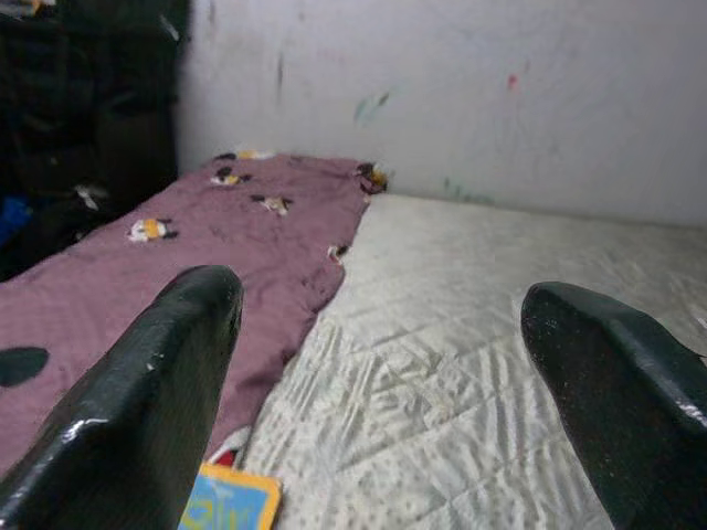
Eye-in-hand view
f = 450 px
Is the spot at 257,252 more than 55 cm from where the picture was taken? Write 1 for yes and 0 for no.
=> 1
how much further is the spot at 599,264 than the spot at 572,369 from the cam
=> roughly 100.4 cm
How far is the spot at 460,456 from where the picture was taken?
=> roughly 56.4 cm
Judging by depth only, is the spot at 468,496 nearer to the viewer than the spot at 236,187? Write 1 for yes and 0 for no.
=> 1
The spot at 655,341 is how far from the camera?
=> roughly 6.8 cm
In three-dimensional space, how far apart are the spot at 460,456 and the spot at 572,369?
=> roughly 53.9 cm
